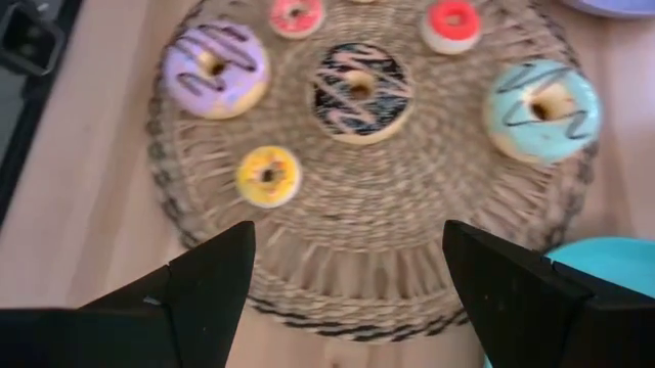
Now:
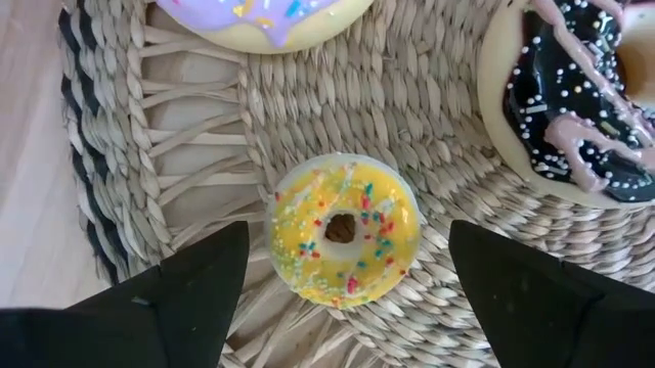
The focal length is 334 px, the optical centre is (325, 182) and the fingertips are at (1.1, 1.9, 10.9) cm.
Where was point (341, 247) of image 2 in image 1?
[267, 183]
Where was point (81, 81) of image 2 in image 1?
[156, 145]
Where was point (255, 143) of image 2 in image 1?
[230, 154]
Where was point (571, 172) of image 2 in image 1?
[340, 128]
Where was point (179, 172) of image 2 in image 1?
[200, 172]
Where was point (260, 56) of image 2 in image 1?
[226, 120]
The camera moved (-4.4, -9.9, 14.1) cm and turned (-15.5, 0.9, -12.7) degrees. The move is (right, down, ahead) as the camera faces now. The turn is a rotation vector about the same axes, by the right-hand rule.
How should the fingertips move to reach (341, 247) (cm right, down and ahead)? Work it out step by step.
Match in image 1: (267, 183)
Lens distortion: small
Without the rotation = (267, 183) rotated by (15.5, -0.9, 12.7) degrees = (271, 77)
Shift in y = 77 - 247 = -170 px
Pixels from centre = 77 - 182 = -105 px
Depth = (focal length * move down - pixels from centre * move ahead) / shift = (334 * (-9.9) - (-105) * 14.1) / (-170) = (-3306.6 - (-1480.5)) / (-170) = -1826.1 / (-170) = 10.7 cm
Right of the camera = (x - centre x) * depth / focal length = (341 - 325) * 10.7 / 334 = 0.5 cm
Down from the camera = (y - centre y) * depth / focal length = (247 - 182) * 10.7 / 334 = 2.1 cm
Offset = (right, down, depth) - fingertips = (0.5, 2.1, 10.7) - (1.1, 1.9, 10.9) = (-0.6, 0.2, -0.2) cm
Is that point where the fingertips would close? yes
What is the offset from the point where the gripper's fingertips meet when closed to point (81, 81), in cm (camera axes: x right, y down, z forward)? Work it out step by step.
Match in image 1: (156, 145)
Lens distortion: small
Without the rotation = (156, 145) rotated by (15.5, -0.9, 12.7) degrees = (158, 6)
Shift in x = 158 - 81 = 77 px
Pixels from centre = 158 - 325 = -167 px
Depth = (focal length * move right - pixels from centre * move ahead) / shift = (334 * (-4.4) - (-167) * 14.1) / 77 = (-1469.6 - (-2354.7)) / 77 = 885.1 / 77 = 11.5 cm
Right of the camera: about -8.6 cm
Down from the camera: about -3.5 cm
Offset = (right, down, depth) - fingertips = (-8.6, -3.5, 11.5) - (1.1, 1.9, 10.9) = (-9.7, -5.4, 0.6) cm
Is that point where the fingertips would close? no
